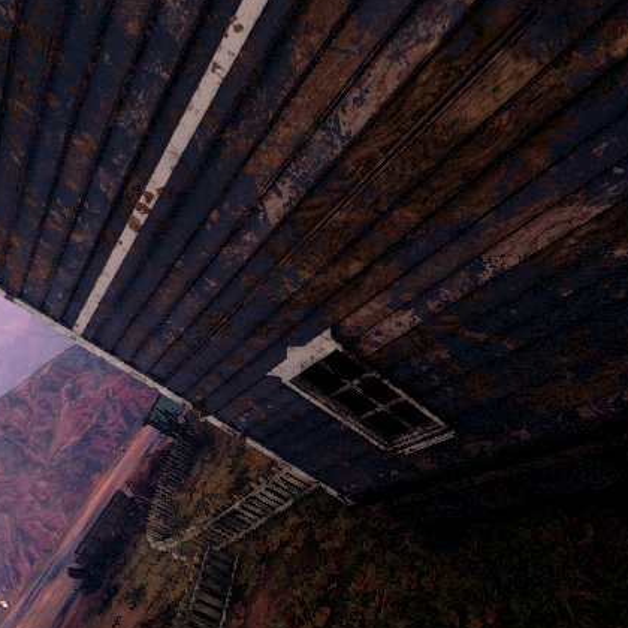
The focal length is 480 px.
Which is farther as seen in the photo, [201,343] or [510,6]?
[201,343]

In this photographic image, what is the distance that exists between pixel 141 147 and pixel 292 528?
823cm

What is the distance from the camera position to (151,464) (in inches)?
764

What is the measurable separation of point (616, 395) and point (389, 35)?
309 cm

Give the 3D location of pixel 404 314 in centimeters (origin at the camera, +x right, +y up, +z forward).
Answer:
(72, -2, 371)

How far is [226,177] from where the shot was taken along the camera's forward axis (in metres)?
3.37

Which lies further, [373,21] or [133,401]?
[133,401]

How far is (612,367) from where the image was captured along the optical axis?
3.38m

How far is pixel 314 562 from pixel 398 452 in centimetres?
456

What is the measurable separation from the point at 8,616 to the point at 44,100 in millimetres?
46710

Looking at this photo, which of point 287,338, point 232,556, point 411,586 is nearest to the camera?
point 287,338

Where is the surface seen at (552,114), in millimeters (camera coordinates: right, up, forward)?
(1234, 1017, 2426)

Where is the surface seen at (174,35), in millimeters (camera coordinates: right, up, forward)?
(-743, 1511, 2849)

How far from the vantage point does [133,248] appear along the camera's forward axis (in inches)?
164

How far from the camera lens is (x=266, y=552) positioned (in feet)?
32.9

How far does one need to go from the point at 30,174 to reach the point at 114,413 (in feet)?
154

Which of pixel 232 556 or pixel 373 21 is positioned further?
pixel 232 556

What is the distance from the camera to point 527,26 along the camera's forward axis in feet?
7.32

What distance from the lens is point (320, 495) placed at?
9.55m

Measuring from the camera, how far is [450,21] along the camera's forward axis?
2331 millimetres

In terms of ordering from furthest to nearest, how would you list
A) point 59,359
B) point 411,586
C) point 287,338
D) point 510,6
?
point 59,359 > point 411,586 > point 287,338 > point 510,6

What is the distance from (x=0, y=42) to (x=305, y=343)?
282 cm

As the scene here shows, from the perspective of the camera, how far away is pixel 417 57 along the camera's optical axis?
8.15 ft
